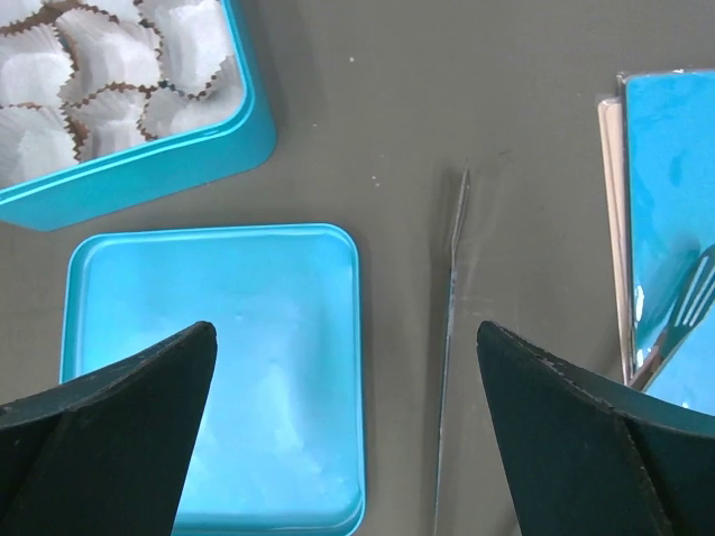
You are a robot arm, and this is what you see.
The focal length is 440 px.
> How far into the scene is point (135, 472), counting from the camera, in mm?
Around 93mm.
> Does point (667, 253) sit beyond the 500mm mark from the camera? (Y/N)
N
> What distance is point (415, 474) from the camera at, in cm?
That's 25.7cm.
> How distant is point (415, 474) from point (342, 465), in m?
Estimated: 0.043m.
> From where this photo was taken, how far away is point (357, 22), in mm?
Maybe 298mm.
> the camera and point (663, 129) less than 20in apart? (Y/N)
Y
